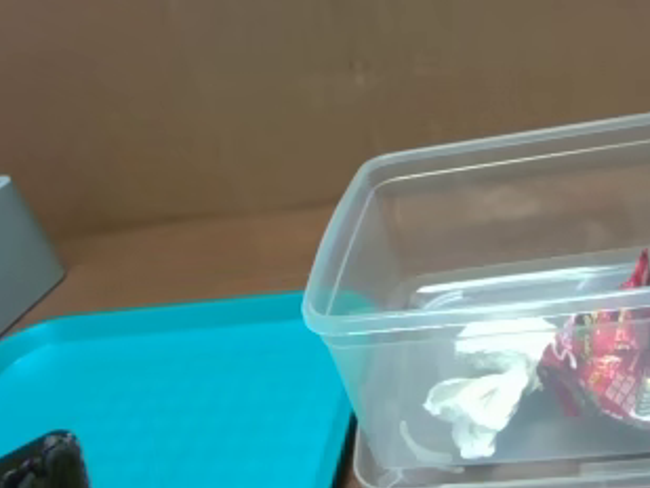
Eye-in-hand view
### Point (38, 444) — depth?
Point (38, 444) sits about 9.3 cm away.

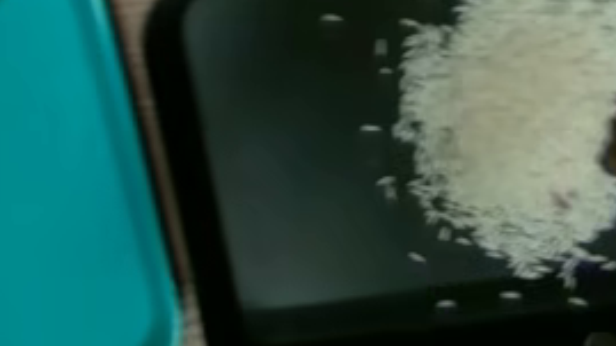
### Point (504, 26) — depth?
Point (504, 26) sits about 30.4 cm away.

